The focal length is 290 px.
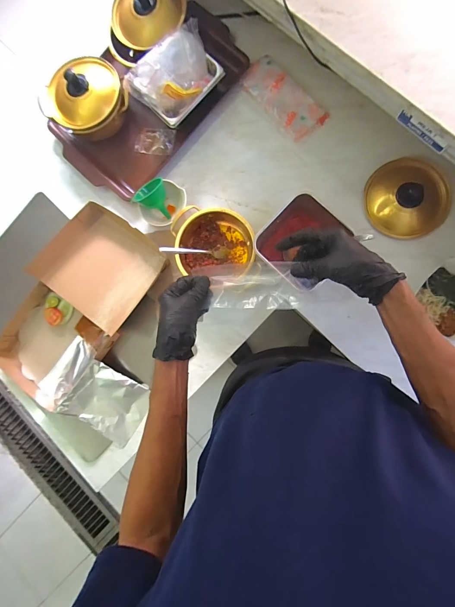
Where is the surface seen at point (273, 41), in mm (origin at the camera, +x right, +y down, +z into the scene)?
(109, -630, 703)

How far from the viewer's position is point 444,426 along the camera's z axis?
13.06 inches

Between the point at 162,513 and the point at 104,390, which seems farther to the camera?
the point at 104,390

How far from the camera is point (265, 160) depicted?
686mm

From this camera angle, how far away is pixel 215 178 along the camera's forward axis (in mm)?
710

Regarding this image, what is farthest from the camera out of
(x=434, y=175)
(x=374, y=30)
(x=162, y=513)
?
(x=434, y=175)

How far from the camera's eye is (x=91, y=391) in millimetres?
696

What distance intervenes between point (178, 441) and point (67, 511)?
168.7cm

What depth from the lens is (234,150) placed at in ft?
2.29

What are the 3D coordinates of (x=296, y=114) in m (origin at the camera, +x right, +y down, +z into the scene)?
(0.158, -0.435, 0.673)

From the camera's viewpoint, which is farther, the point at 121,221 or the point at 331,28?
the point at 121,221

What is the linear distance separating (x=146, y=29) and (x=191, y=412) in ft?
2.83

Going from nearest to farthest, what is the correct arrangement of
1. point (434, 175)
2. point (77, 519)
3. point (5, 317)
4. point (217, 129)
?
1. point (434, 175)
2. point (217, 129)
3. point (5, 317)
4. point (77, 519)

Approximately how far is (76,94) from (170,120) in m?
0.22

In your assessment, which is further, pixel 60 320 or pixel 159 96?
pixel 60 320

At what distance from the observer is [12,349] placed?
74.8 centimetres

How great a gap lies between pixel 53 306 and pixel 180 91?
0.58m

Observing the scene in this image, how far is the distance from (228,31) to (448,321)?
0.83 metres

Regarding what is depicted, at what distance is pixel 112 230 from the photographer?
2.306 feet

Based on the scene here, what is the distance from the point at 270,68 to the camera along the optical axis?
27.32 inches

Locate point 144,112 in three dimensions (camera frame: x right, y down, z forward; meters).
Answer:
(-0.213, -0.491, 0.752)

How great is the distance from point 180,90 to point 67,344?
655 mm

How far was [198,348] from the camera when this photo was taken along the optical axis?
707mm
